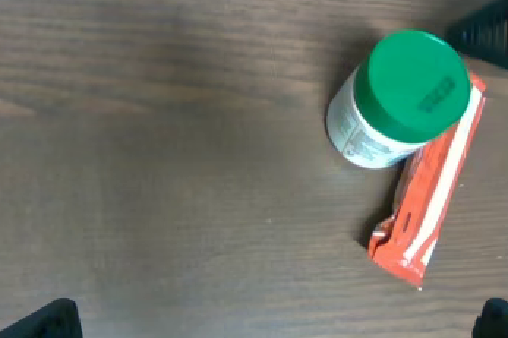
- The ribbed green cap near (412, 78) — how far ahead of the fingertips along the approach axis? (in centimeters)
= 19.7
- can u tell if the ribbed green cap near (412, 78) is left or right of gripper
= right
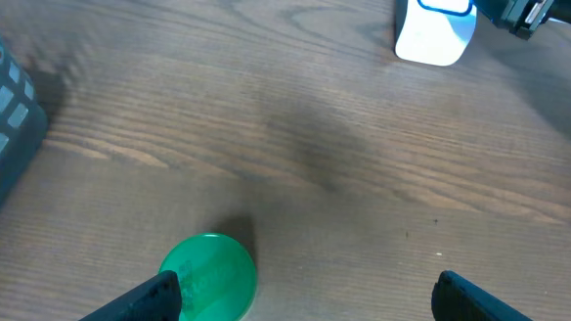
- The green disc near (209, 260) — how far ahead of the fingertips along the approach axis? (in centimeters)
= 9.5
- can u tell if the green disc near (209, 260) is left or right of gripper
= left
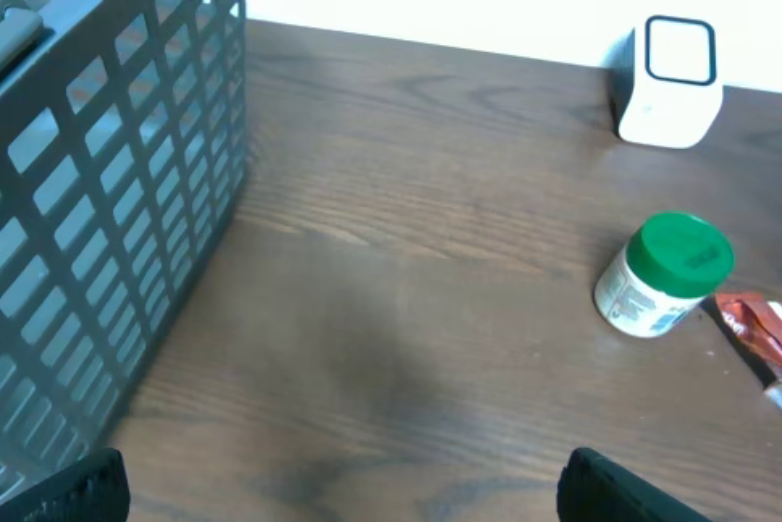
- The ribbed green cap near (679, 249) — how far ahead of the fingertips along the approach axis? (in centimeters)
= 27.7
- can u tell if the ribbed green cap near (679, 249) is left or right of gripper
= right
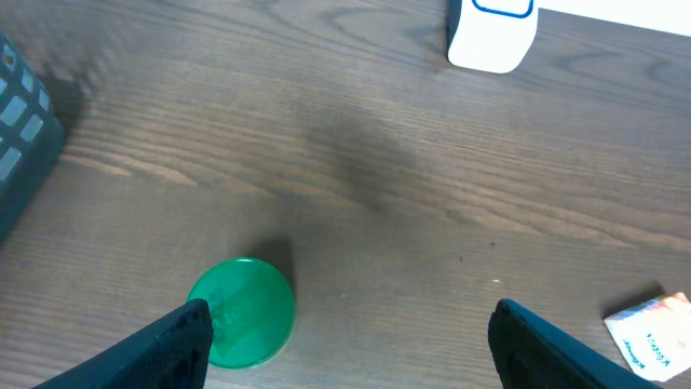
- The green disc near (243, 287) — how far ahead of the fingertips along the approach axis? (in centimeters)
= 9.4
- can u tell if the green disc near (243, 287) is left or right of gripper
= left
